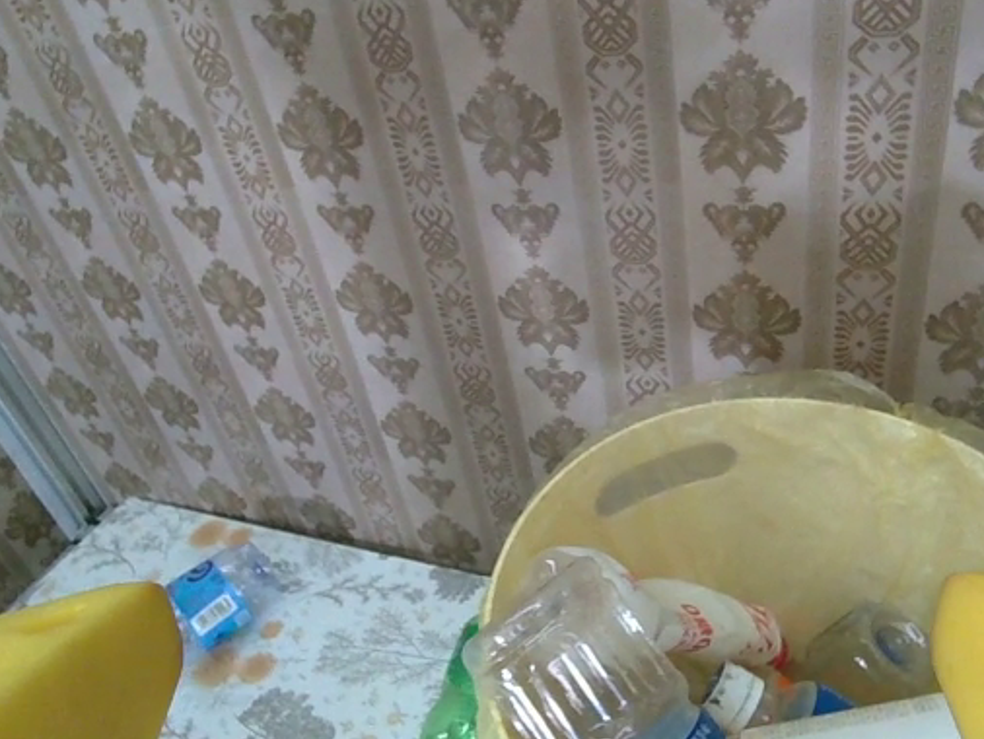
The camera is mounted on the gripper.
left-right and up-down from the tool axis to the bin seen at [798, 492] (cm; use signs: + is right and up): 14.8, -20.3
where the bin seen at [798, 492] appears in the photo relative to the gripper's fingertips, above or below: above
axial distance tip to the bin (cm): 28.9
